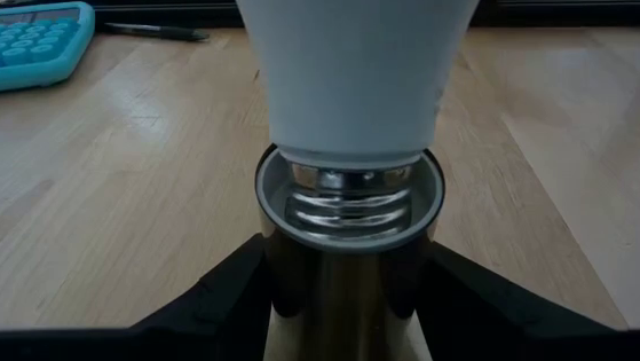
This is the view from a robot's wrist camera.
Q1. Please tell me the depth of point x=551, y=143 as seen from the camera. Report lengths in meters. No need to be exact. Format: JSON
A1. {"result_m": 0.22}

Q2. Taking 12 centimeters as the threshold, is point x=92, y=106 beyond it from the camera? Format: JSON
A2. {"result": true}

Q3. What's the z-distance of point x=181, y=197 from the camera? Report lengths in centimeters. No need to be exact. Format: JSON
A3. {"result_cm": 19}

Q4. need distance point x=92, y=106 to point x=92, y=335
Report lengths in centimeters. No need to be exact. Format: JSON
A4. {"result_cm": 28}

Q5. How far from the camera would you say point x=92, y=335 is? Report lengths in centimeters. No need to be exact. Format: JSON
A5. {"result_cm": 3}

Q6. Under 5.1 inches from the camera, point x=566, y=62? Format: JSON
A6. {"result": false}

